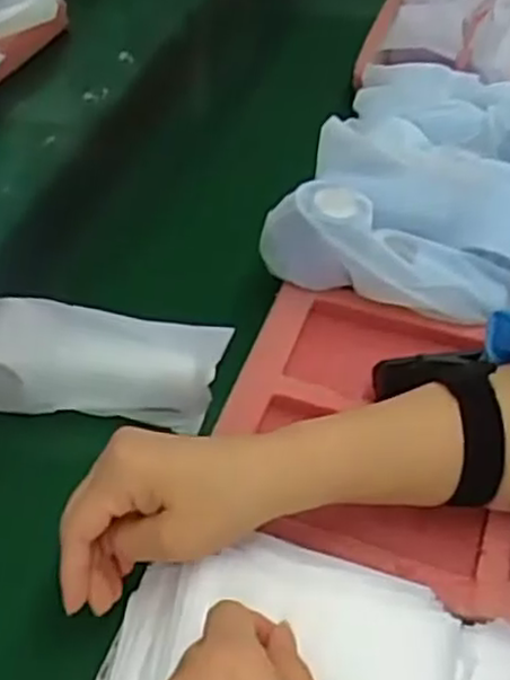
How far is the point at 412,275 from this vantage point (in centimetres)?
54.1

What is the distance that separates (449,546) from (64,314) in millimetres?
273

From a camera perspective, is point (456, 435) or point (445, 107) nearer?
point (456, 435)

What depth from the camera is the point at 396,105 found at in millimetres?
649

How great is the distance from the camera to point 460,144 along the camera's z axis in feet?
2.06

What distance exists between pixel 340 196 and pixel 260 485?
0.24 m

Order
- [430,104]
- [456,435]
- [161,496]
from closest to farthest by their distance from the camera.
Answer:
[161,496]
[456,435]
[430,104]

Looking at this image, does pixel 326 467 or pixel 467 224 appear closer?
pixel 326 467

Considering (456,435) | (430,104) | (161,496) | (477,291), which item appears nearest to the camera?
(161,496)

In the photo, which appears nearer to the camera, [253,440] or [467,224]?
[253,440]

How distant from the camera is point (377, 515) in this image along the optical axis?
0.46 m

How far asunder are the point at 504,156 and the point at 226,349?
0.27 meters

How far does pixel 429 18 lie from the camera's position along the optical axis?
743mm

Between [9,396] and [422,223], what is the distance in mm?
301

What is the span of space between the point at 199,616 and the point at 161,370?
0.18 meters

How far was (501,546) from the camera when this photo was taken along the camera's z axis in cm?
44.3

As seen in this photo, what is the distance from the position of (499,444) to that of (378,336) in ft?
0.50

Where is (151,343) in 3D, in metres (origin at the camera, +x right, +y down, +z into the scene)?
(-0.065, 0.002, 0.508)

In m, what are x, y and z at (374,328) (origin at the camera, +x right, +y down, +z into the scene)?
(0.081, -0.007, 0.561)

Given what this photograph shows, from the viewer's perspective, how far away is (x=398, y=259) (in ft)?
1.79

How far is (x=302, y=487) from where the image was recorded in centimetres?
40.5

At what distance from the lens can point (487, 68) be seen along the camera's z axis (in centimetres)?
71.9

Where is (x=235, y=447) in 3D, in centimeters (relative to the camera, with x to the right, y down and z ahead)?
(-1.0, 5.3, 39.6)
